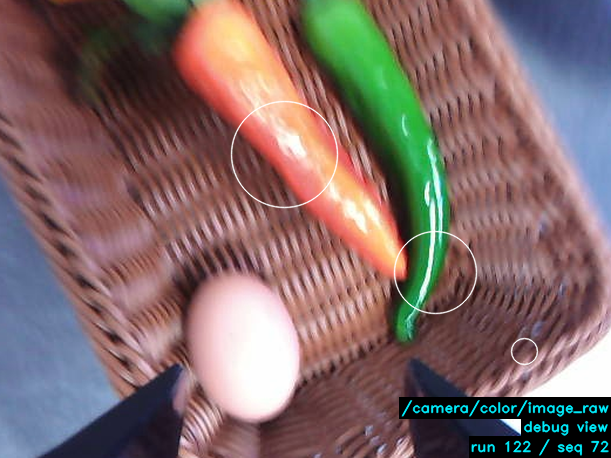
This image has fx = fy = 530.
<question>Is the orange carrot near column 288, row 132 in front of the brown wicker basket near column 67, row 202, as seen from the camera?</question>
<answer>No.</answer>
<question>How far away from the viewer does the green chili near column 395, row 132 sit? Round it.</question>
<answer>24cm.</answer>
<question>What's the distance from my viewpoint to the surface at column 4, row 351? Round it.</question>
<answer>23cm.</answer>
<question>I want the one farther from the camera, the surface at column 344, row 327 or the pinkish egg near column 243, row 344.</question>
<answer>The surface at column 344, row 327.</answer>
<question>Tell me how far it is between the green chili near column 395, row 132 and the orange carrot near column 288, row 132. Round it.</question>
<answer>5cm.</answer>
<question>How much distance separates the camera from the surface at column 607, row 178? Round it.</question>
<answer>30cm.</answer>
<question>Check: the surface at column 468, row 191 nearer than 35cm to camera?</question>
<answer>Yes.</answer>
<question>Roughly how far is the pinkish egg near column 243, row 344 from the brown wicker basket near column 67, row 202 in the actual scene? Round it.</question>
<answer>8cm.</answer>
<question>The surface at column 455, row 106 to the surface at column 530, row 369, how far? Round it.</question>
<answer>12cm.</answer>
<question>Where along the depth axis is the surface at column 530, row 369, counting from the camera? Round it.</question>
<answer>22cm.</answer>
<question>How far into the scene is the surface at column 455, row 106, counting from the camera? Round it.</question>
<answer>24cm.</answer>
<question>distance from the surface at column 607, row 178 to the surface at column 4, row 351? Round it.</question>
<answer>32cm.</answer>
